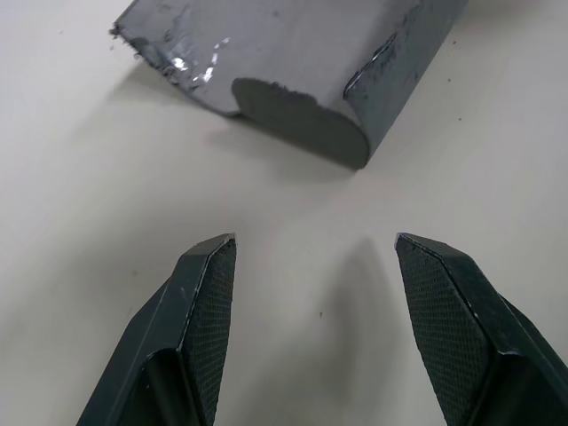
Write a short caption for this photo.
Gray object before a robot gripper
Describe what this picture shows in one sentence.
A gray object with rough, partly shiny edges lies on a pale, speckled surface, with two black gripper fingers reaching in from the bottom of the view.
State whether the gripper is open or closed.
The gripper is open, with a clear gap between its two fingers.
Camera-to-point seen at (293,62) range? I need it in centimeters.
15.6 cm
